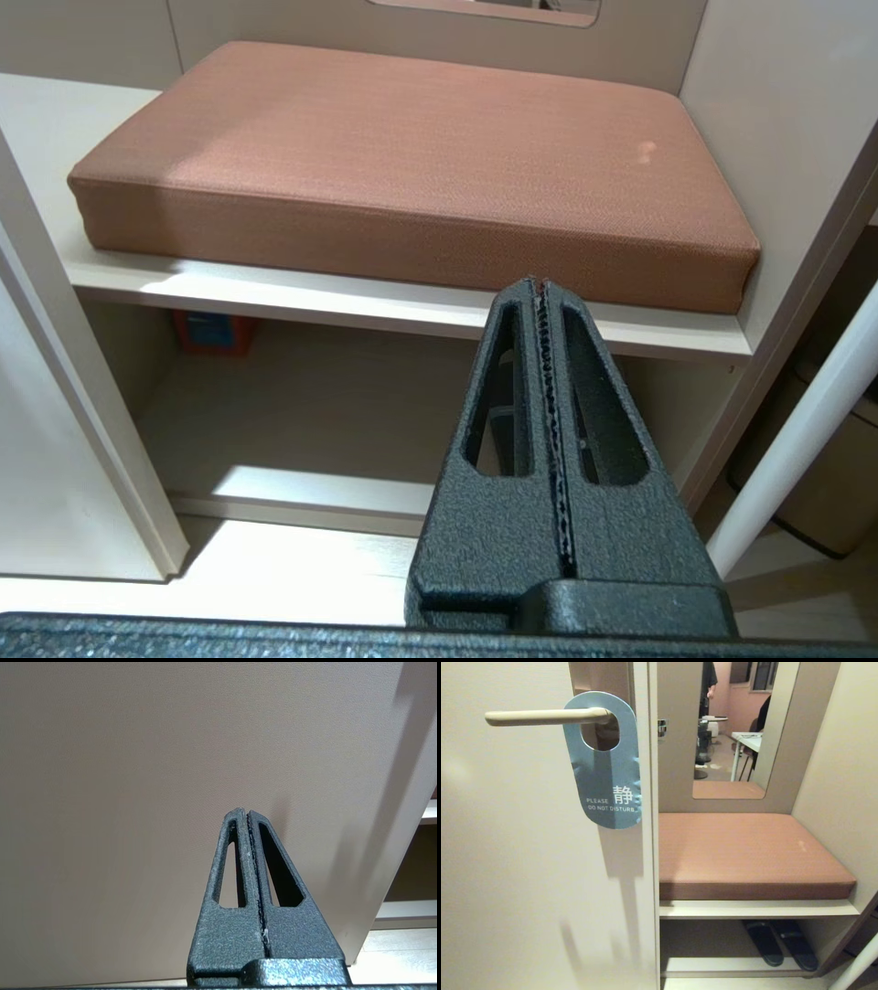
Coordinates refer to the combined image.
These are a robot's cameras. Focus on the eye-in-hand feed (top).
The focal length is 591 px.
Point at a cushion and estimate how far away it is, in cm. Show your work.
Location: (412, 165)
Endpoints: (104, 138), (737, 205)
Size in pixels = √((737 − 104)² + (205 − 138)²) = 637 px
True size ≈ 66.3 cm
Distance = focal length × true size ÷ size in pixels = 591 × 66.3 ÷ 637 = 61.5 cm
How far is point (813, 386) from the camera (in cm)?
53.1
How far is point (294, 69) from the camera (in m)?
0.782
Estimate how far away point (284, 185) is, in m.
0.564
